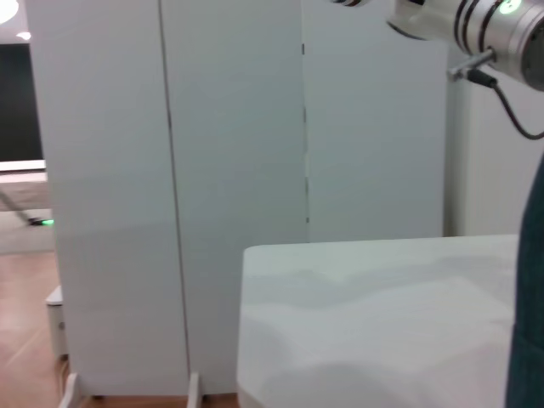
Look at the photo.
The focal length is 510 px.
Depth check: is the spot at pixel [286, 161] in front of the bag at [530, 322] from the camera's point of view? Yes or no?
No.
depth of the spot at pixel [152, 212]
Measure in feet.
4.3 feet.
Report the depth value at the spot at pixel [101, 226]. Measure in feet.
4.2 feet.
